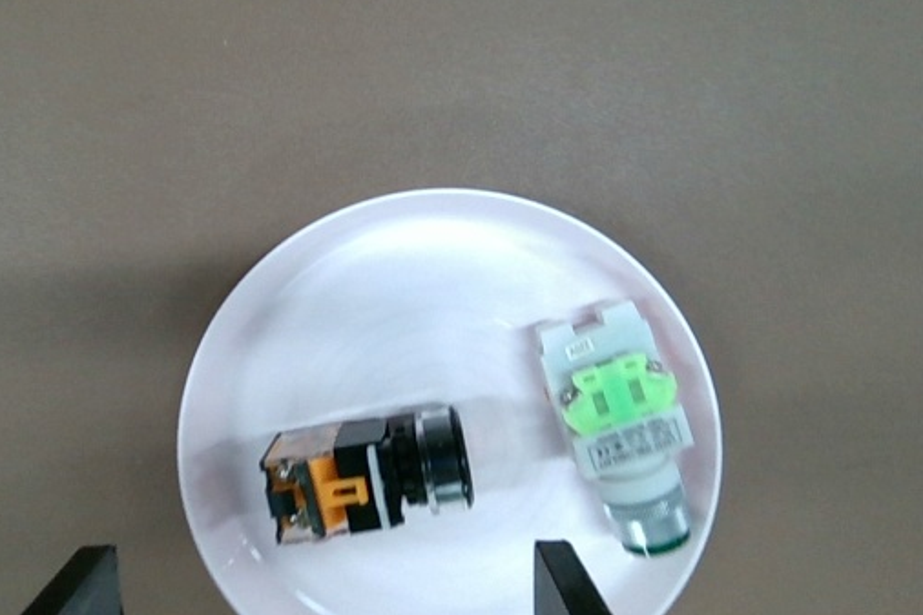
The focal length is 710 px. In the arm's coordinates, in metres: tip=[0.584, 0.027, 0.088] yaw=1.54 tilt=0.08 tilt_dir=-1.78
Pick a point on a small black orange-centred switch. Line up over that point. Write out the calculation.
Small black orange-centred switch: at (365, 477)
Going straight down, the gripper lands at: (350, 467)
Offset right in the picture ~ 0.005 m
Offset up in the picture ~ -0.003 m
Picture right, in the arm's axes = (cos(yaw), sin(yaw)) = (cos(1.54), sin(1.54)) = (0.031, 1.000)
Picture up, in the arm's axes = (-sin(yaw), cos(yaw)) = (-1.000, 0.031)
Move = offset right * picture right + offset up * picture up = 0.005 * (0.031, 1.000) + (-0.003) * (-1.000, 0.031) = (0.003, 0.005) m
Goal = tip + move = (0.584, 0.027) + (0.003, 0.005) = (0.587, 0.032) m
Length of the move = sqrt(0.003**2 + 0.005**2) = 0.006 m
Lined up before moving (within 0.02 m)? 0.006 < 0.02, so yes
